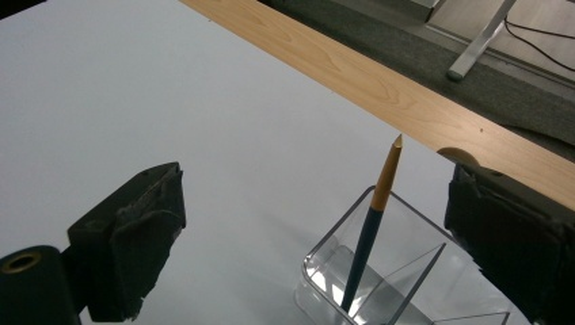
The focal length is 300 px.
Q: Could you estimate how far the pencil @ [372, 226] is from the camera?
a. 151 millimeters b. 36 millimeters c. 74 millimeters
A: a
Q: Could you estimate how far the small box @ [379, 285] is from the camera?
a. 218 millimeters b. 136 millimeters
A: a
Q: Could you estimate how far point [212, 253] is from the camera?
a. 230 millimeters b. 479 millimeters
A: a
Q: Could you estimate how far point [511, 137] is from the camera?
a. 655 millimeters b. 322 millimeters c. 159 millimeters
A: b
Q: Could you estimate how far point [282, 274] is from the camera?
a. 59 millimeters b. 223 millimeters c. 31 millimeters d. 115 millimeters
A: b
Q: Could you estimate how far point [459, 31] is from the camera?
a. 1423 millimeters b. 2538 millimeters
A: a
Q: camera-to-point [471, 26] minus camera-to-point [121, 75]?
a. 2027 millimeters b. 1116 millimeters
A: b
